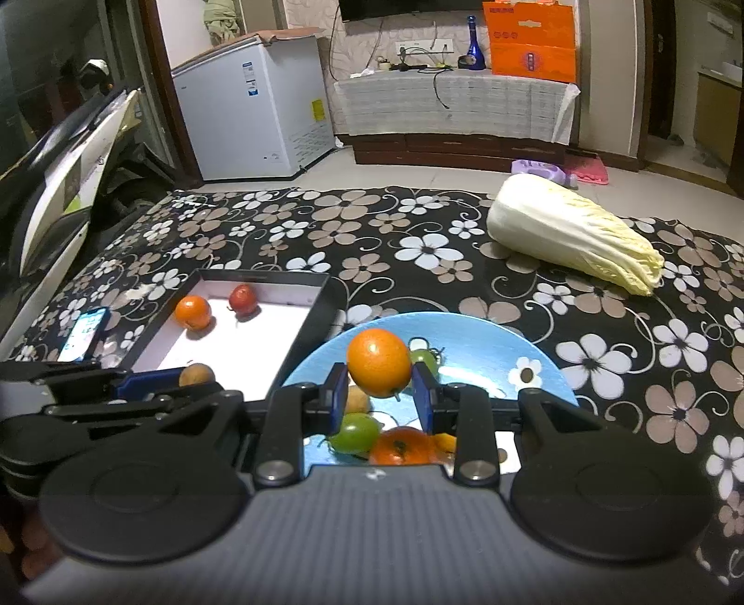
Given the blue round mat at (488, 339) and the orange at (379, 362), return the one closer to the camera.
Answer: orange
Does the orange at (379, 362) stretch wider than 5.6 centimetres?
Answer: No
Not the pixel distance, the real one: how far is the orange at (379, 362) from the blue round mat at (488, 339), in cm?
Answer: 13.9
